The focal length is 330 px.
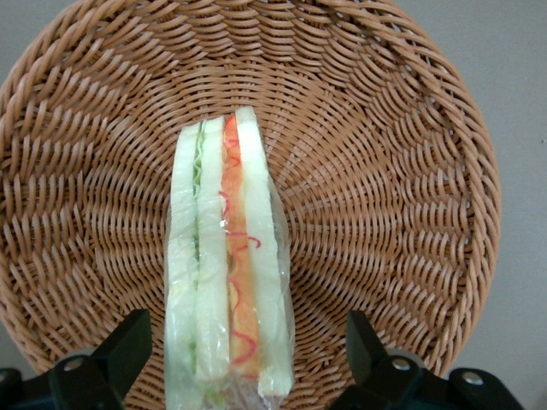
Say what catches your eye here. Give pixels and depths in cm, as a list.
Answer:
- reddish-brown wicker basket [385,171]: 22.0 cm
- sandwich [226,256]: 13.4 cm

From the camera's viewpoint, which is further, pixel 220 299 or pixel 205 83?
pixel 205 83

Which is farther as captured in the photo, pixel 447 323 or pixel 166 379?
pixel 447 323

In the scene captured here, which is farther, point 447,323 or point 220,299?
point 447,323

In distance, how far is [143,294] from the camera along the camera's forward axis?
0.770 feet

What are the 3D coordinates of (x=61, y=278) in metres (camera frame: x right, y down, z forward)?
(-0.141, 0.046, 0.217)

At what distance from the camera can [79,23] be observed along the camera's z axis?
0.16 m

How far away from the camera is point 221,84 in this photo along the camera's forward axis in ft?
0.70

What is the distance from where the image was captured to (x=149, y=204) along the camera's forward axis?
0.23m

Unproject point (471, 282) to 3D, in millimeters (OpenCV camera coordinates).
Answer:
(108, 40, 182)

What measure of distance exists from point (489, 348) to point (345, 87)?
0.748 feet

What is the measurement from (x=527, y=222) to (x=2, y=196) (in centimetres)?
34.4

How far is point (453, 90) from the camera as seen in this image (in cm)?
16.7

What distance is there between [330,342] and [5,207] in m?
0.22

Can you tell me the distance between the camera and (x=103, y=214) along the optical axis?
0.745 feet

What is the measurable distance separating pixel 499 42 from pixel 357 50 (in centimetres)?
11.5

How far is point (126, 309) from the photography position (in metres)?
0.24

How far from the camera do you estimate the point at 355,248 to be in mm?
227
